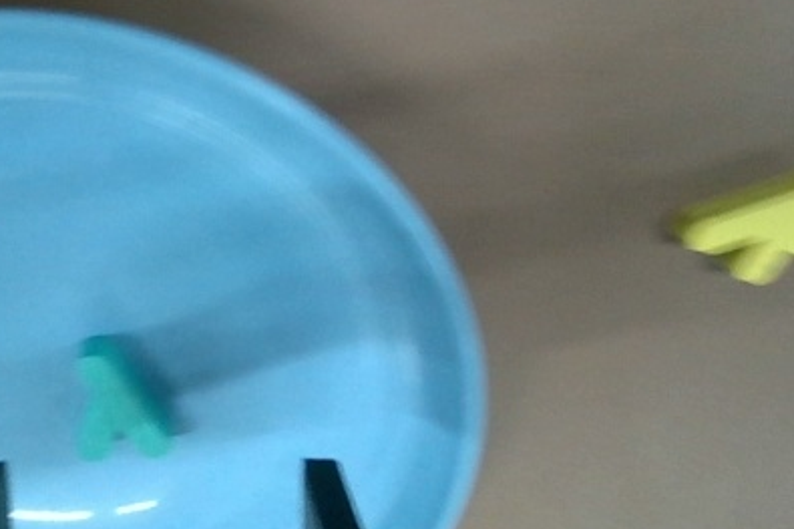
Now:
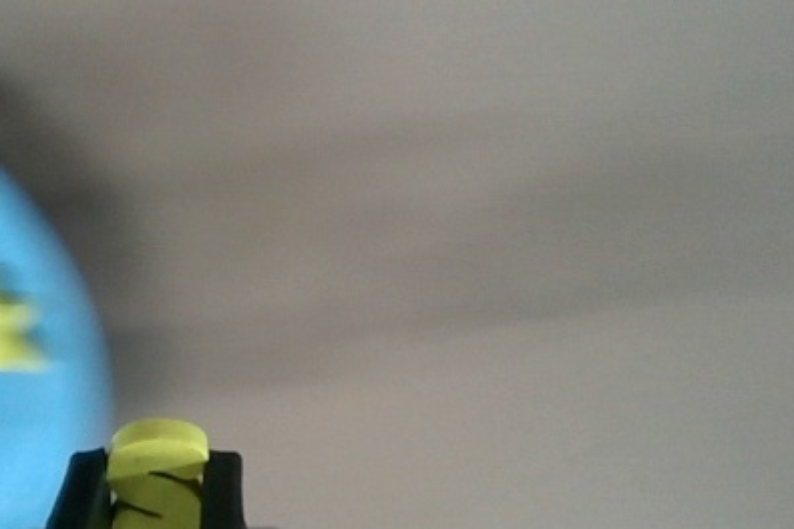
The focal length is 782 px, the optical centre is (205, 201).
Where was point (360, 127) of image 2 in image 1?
out of view
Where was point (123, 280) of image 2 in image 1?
[521, 292]
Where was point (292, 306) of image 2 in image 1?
[726, 306]
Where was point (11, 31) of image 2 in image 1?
out of view
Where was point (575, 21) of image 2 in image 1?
out of view
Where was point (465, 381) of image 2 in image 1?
out of view
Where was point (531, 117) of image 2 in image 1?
out of view
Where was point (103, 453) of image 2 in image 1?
on the gripper
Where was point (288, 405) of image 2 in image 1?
[695, 420]
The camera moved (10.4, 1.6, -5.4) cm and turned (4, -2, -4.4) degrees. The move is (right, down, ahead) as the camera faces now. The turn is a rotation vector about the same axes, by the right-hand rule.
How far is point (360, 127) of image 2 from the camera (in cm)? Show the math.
Match in image 1: out of view, so can't triangulate
Depth by eye ≈ 21.3 cm
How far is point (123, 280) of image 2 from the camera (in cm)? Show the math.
Match in image 1: (521, 292)
Lens distortion: small
With the camera's turn undone = (521, 292) rotated by (-4, 2, 4.4) degrees = (547, 375)
Shift in x = 547 − 123 = 424 px
Pixels from centre = 547 − 205 = 342 px
Depth = (focal length × move right − pixels from centre × move ahead) / shift = (782 × 10.4 − 342 × (-5.4)) / 424 = (8132.8 − (-1846.8)) / 424 = 9979.6 / 424 = 23.5 cm
